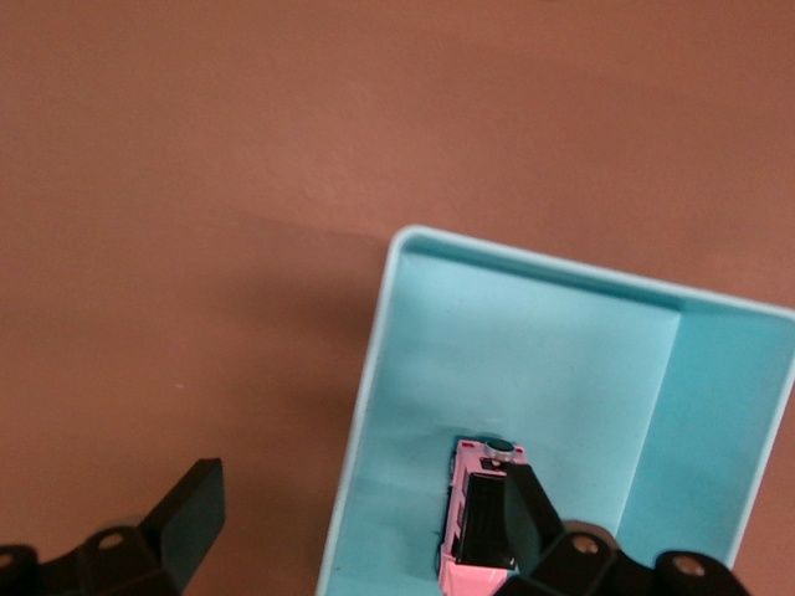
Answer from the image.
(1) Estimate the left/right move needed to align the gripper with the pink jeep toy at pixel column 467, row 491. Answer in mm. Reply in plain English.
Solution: Centering the tool tip on the pink jeep toy at pixel column 467, row 491 calls for a sideways translation of 57 mm right.
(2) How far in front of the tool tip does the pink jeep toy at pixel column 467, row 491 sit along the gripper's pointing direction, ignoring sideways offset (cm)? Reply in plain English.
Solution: Measured along the approach axis, the fingertips are short of the pink jeep toy at pixel column 467, row 491 by 14.9 cm.
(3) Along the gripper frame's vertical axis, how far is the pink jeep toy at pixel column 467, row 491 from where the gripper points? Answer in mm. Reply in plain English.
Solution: The up/down move of the end effector in its own frame that lines it up with the pink jeep toy at pixel column 467, row 491 is 87 mm down.
